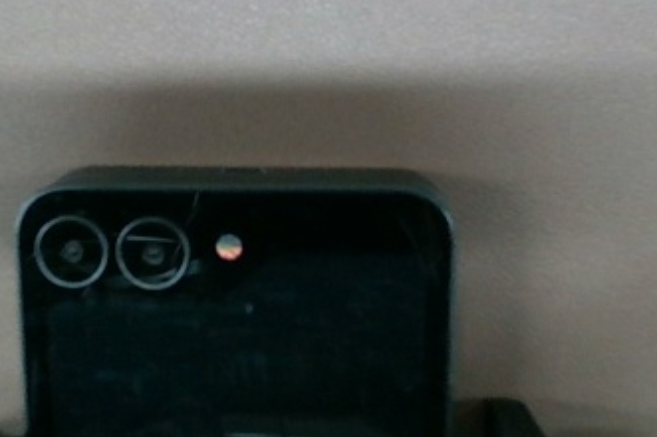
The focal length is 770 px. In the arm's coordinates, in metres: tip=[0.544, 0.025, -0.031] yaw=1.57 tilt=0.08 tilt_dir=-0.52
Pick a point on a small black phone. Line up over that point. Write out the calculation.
Small black phone: pixel (239, 394)
Going straight down, the gripper lands at: (255, 414)
Error right in the picture ≈ 0.002 m
Error up in the picture ≈ 0.025 m
Picture right, in the arm's axes = (cos(yaw), sin(yaw)) = (cos(1.57), sin(1.57)) = (0.001, 1.000)
Picture up, in the arm's axes = (-sin(yaw), cos(yaw)) = (-1.000, 0.001)
Move = error right * picture right + error up * picture up = 0.002 * (0.001, 1.000) + 0.025 * (-1.000, 0.001) = (-0.025, 0.002) m
Target = tip + move = (0.544, 0.025) + (-0.025, 0.002) = (0.519, 0.027) m
Distance to move = sqrt((-0.025)^2 + 0.002^2) = 0.025 m
Already lined up (within 0.02 m)? 0.025 >= 0.02, so no
